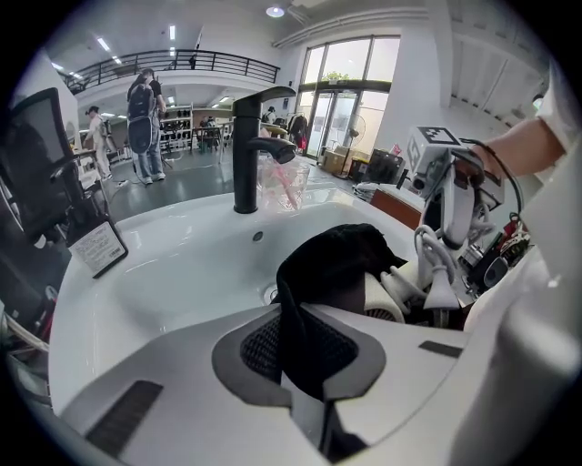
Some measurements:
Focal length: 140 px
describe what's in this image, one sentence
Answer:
A wrist or gripper camera view shows dark-tipped gripper jaws and a black cloth-like item over a white sink with a black faucet, with a hand-held device on the right and people standing in a large room behind.
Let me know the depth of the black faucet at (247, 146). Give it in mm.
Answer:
166 mm
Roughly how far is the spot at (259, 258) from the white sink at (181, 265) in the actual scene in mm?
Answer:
130 mm
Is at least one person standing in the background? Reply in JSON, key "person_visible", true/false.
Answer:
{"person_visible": true}
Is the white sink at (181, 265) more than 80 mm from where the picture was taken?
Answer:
yes
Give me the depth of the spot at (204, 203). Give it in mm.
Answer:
226 mm
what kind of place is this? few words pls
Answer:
Large indoor workspace with tall windows
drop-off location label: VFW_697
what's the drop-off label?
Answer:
The drop-off label is VFW_697.
